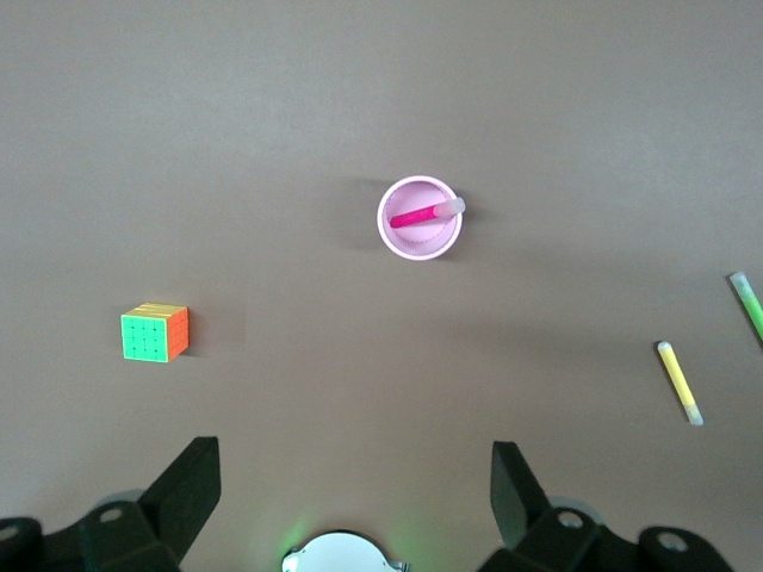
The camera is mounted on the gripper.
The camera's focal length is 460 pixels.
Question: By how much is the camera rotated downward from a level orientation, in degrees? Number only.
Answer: 76

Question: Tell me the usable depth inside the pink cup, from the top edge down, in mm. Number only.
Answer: 93

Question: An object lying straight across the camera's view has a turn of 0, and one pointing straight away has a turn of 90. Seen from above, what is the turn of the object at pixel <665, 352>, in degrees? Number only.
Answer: 61

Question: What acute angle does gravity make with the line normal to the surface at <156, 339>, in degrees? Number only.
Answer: 2

